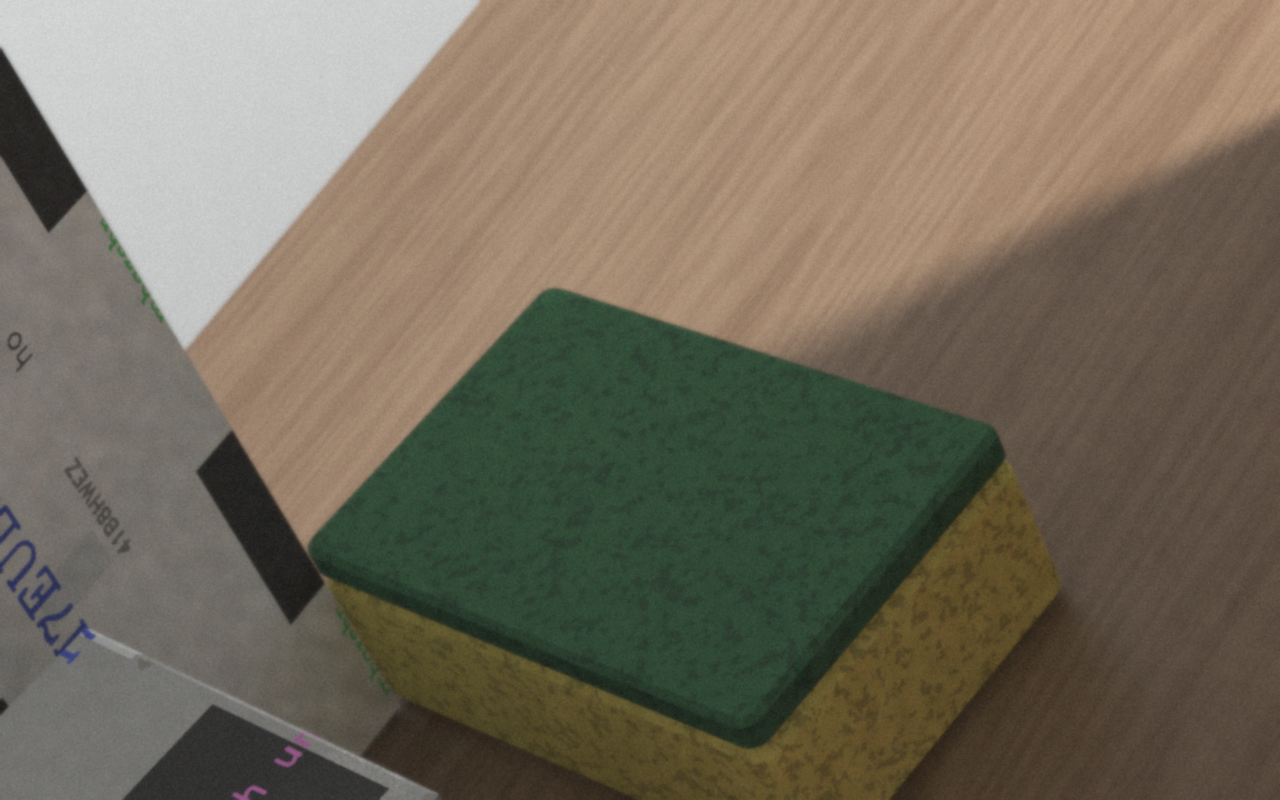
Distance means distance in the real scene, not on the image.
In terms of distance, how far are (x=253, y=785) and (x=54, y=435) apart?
68mm

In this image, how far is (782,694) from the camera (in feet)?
1.667

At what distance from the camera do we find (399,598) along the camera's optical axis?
550 millimetres

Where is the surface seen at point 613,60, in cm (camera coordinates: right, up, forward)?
(-0.4, 5.7, 67.6)

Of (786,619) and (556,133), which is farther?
(556,133)

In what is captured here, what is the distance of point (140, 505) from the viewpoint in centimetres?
53.2

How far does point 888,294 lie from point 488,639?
0.101 meters

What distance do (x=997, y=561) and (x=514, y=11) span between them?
0.199 m

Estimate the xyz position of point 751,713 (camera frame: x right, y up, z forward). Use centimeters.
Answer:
(1.4, -4.0, 50.6)

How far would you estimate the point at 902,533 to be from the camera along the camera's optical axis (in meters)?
0.519

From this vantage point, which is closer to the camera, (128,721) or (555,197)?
(128,721)

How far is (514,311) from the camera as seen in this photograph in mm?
637

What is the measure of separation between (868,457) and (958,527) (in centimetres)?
1.6

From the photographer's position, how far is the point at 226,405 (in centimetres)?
64.7

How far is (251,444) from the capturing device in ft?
2.090

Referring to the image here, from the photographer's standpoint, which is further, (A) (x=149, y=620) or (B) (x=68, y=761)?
(A) (x=149, y=620)

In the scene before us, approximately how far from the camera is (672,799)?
0.538 metres
